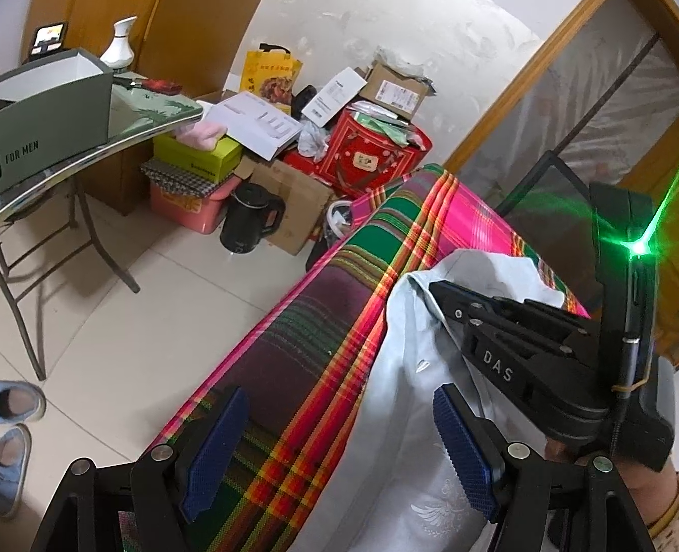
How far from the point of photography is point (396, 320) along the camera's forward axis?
0.564 ft

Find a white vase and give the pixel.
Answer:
(119, 44)

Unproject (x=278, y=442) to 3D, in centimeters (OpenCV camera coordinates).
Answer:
(-2.4, 6.4, 10.7)

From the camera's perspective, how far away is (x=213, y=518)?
7.7 cm

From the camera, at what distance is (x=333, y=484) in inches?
4.01

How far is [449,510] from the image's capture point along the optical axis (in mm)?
112

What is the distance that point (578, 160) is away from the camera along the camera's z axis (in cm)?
111.1

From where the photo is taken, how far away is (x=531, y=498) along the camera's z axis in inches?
1.90

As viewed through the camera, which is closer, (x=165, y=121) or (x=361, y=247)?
(x=361, y=247)

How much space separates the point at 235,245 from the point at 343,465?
1008 millimetres

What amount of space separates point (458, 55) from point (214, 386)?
115.7 cm

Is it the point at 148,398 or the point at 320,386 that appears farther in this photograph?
the point at 148,398

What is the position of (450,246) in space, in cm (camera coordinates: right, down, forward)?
(10.7, -3.0, 28.8)

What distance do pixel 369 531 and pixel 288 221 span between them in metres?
1.047

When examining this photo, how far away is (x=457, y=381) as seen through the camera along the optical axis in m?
0.166

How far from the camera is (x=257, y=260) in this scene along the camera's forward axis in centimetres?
106.6

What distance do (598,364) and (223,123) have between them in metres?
1.019

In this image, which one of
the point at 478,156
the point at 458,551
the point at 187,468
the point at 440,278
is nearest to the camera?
the point at 187,468
